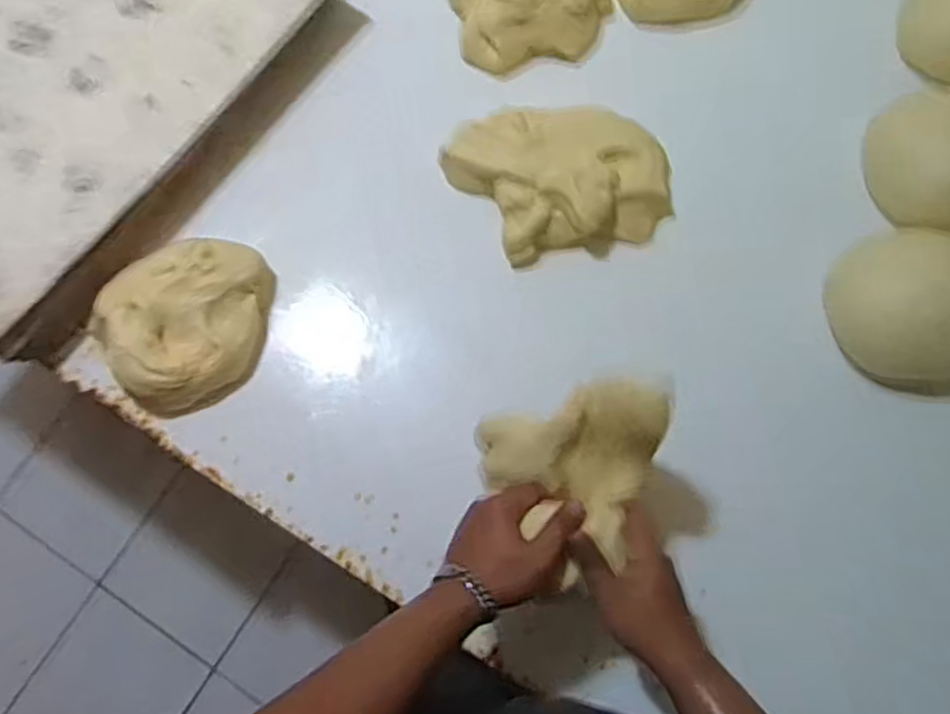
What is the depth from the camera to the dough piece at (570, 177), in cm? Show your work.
Edge pixels: (442, 172), (670, 172)
Physical span across the line of sight ~ 25.3 cm
Span in the image = 670 - 442 = 228 px
Focal length ~ 740 px
Depth = focal length * physical span / span in the image = 740 * 25.3 / 228 = 82.1 cm
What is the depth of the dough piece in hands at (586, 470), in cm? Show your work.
Edge pixels: (474, 433), (667, 433)
Physical span across the line of sight ~ 16.7 cm
Span in the image = 667 - 474 = 193 px
Depth = focal length * physical span / span in the image = 740 * 16.7 / 193 = 64.0 cm
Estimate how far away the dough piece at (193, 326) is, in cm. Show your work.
Edge pixels: (88, 323), (268, 323)
Physical span across the line of sight ~ 19.4 cm
Span in the image = 268 - 88 = 180 px
Depth = focal length * physical span / span in the image = 740 * 19.4 / 180 = 79.8 cm
